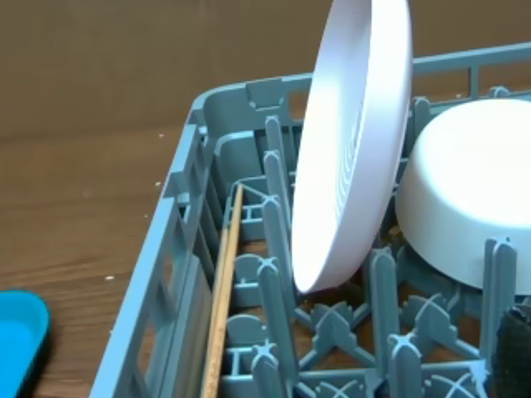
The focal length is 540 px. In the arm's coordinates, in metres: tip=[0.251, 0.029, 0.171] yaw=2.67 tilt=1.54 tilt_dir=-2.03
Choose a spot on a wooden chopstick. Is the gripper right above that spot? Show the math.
Wooden chopstick: pixel (218, 320)
Going straight down, the gripper lands: below the image
Gap right in the image ≈ -0.041 m
Gap up in the image ≈ 0.159 m
Image right, in the arm's axes = (cos(yaw), sin(yaw)) = (cos(2.67), sin(2.67)) = (-0.891, 0.454)
Image up, in the arm's axes = (-sin(yaw), cos(yaw)) = (-0.454, -0.891)
Move = gap right * image right + gap up * image up = -0.041 * (-0.891, 0.454) + 0.159 * (-0.454, -0.891) = (-0.036, -0.160) m
Goal = tip + move = (0.251, 0.029) + (-0.036, -0.160) = (0.215, -0.131) m
Length of the move = sqrt((-0.036)^2 + (-0.160)^2) = 0.164 m
Lined up (within 0.02 m)? 0.164 >= 0.02, so no
